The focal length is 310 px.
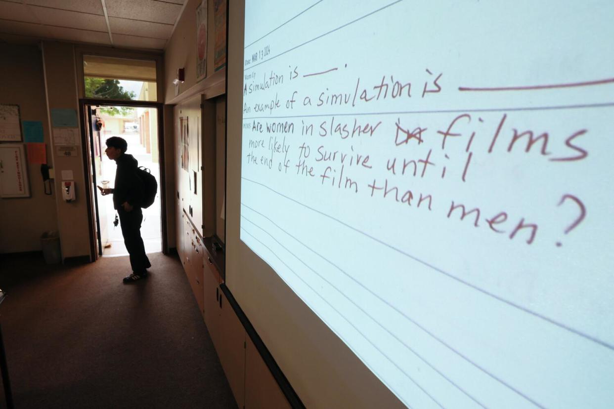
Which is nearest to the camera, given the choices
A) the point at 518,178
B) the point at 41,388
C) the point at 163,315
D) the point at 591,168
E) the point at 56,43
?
the point at 591,168

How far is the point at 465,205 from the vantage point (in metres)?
0.43

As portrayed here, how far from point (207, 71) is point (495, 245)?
7.27ft

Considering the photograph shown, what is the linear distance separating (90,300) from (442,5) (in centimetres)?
377

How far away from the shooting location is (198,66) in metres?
2.42

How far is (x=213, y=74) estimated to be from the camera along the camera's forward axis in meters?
1.97

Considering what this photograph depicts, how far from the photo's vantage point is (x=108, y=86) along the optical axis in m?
3.88

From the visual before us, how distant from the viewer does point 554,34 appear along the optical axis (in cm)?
34

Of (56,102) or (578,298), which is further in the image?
(56,102)

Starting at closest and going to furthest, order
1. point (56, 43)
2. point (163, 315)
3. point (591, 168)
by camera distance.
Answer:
point (591, 168)
point (163, 315)
point (56, 43)

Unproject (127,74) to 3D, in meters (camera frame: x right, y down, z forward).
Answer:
(-2.30, -1.67, 4.02)

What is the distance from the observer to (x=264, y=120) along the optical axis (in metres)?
1.04

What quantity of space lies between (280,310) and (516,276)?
76cm

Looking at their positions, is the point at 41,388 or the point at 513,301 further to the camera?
the point at 41,388

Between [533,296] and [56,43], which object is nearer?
[533,296]

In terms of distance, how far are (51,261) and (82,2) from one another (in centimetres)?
305

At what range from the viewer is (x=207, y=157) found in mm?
2359

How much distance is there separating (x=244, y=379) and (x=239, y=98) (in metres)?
1.33

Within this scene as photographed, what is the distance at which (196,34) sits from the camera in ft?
8.05

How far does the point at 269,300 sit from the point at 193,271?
89.2 inches

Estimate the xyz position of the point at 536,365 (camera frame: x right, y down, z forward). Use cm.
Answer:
(27, 19, 37)

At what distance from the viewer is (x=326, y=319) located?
0.76m

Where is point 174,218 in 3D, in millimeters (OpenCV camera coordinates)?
(-1844, 190, 4387)
